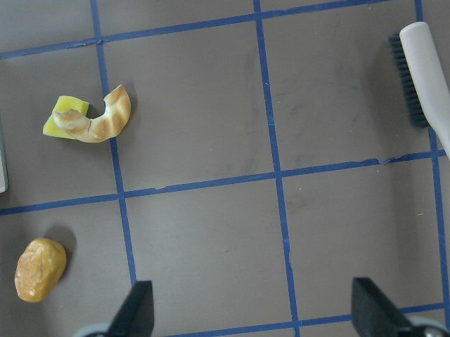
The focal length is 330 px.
1. Please find the distance between the brush handle located at (424, 64) and the gripper's fingertips.
approx. 16.9 inches
